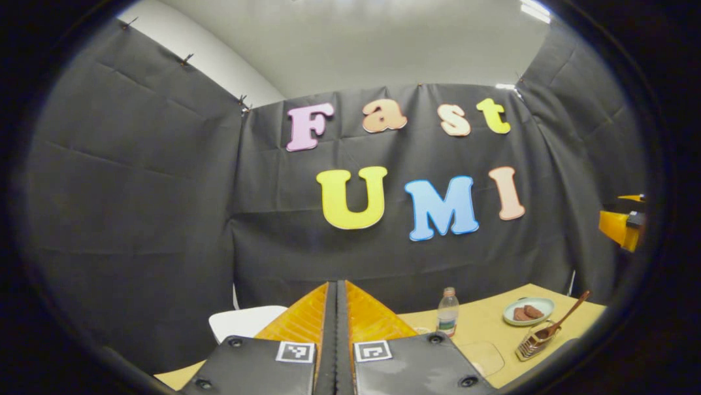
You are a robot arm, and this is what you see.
Input: Let me know how far beyond the spot at (418, 95) the spot at (296, 68) sits along the viewing direction. Give it in centimeters. Answer in JSON.
Output: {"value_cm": 135.2}
Input: How far is the spot at (382, 123) from me, looking through this camera in centimeters? Answer in JSON.
Output: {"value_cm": 111.7}
Input: Please report the distance between the lens and the spot at (281, 198). Give it in centimeters. Answer in JSON.
Output: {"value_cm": 107.5}
